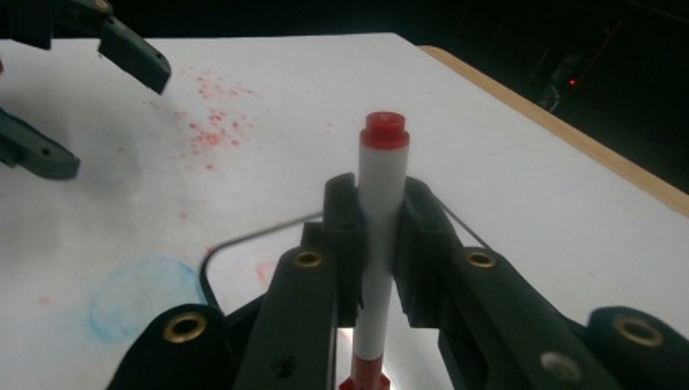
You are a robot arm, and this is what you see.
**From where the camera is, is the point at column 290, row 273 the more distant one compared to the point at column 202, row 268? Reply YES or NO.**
NO

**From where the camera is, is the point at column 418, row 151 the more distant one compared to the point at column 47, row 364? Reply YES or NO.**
YES

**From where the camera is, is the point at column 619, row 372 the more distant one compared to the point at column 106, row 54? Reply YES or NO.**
NO

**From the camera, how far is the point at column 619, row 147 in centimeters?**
~154 cm

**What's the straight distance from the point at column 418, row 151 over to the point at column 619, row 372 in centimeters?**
~25 cm

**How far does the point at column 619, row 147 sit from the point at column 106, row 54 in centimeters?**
~191 cm

